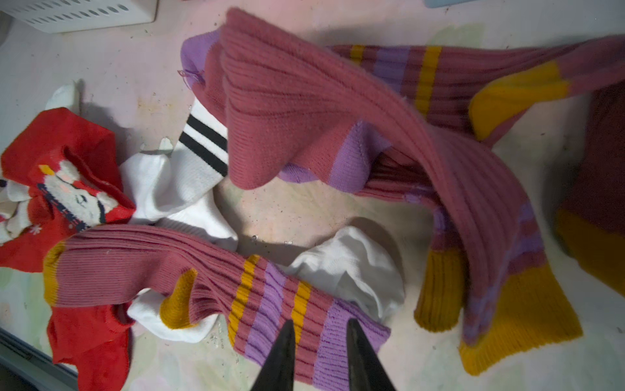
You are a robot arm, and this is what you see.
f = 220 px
Question: How far is the white sock at (348,266) displaced sideways from the gripper fingers, in cm?
Answer: right 2.3 centimeters

Question: How far is the white basket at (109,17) displaced sideways from the gripper fingers, in cm?
Answer: left 22.7 centimeters

Question: What is the depth gap between the gripper fingertips and the white basket, along the approach direction only, in cm?
Answer: about 23.3 centimeters

Question: How much approach distance remains between the fingertips and the white sock at (348,266), in cm?
Answer: about 6.0 centimeters

